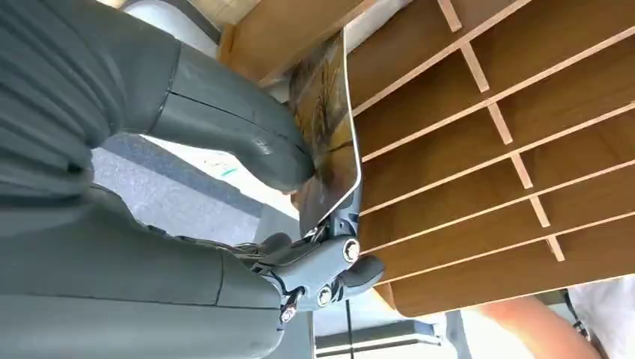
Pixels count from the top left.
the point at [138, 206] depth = 193.3 centimetres
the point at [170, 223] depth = 212.3 centimetres
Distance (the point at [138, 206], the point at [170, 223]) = 25.1 centimetres
